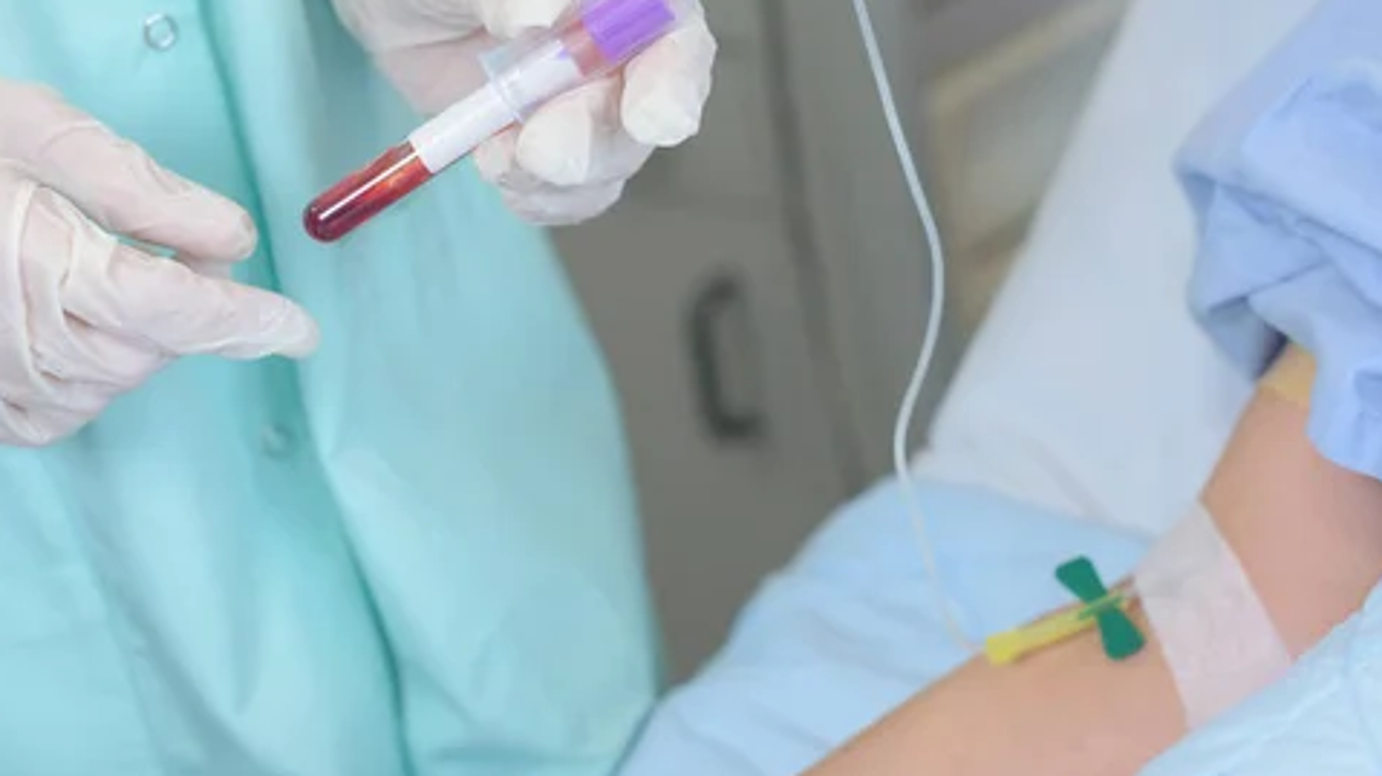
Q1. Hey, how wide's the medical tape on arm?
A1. About 3.7 cm.

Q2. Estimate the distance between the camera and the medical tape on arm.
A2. 105.9 cm.

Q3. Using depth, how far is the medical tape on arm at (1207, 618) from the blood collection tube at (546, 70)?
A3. roughly 29.0 cm

